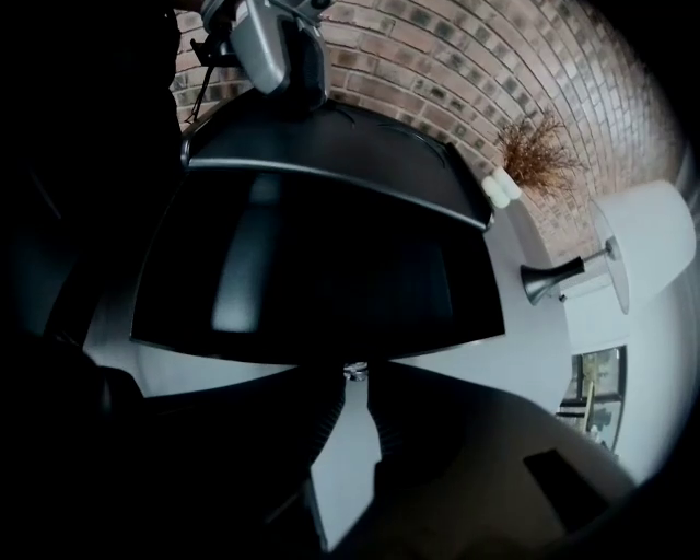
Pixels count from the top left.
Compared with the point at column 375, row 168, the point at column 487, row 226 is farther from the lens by 2.0 cm.
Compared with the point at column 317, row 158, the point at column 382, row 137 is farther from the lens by 3.5 cm.
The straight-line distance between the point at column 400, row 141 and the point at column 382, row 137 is 2.2 cm.
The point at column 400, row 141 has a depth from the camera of 13.2 cm.
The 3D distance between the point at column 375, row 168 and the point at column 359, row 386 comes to 16.7 cm.
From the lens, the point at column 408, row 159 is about 12.1 cm away.
